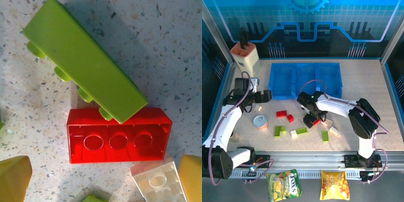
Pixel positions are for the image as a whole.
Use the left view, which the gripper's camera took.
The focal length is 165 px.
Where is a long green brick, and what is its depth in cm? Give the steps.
Pixel: (83, 63)
Edge pixels: (35, 15), (129, 118)
Size in the image = √((129 − 35)² + (118 − 15)²) = 139 px
Real size ≈ 6.3 cm
Distance = focal length × real size / size in the image = 165 × 6.3 / 139 = 7.5 cm
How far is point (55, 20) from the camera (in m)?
0.065
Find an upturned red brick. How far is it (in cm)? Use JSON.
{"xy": [118, 134], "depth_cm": 10.4}
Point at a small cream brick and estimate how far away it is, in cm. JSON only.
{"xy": [158, 183], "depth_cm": 12.6}
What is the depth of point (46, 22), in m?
0.065
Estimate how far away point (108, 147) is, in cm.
11.4
